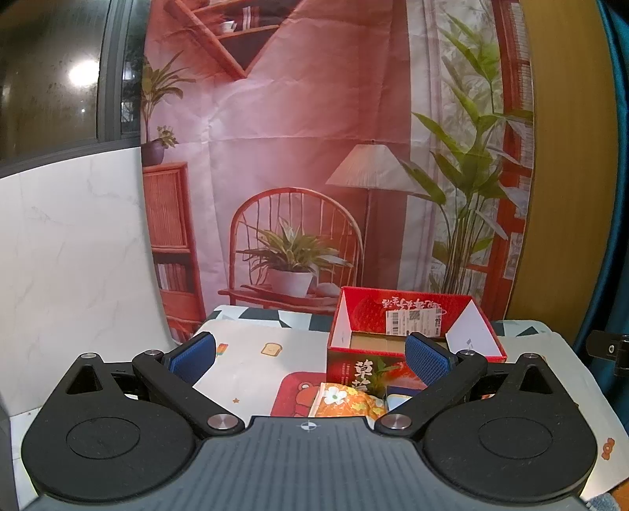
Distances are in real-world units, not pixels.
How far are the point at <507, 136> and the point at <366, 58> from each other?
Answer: Approximately 411 millimetres.
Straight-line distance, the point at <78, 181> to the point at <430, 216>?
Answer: Around 1171 millimetres.
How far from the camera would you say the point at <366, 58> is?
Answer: Roughly 589 millimetres from the viewpoint.
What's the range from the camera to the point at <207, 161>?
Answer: Looks like 760 millimetres.
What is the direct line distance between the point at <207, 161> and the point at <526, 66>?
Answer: That's roughly 935 millimetres.
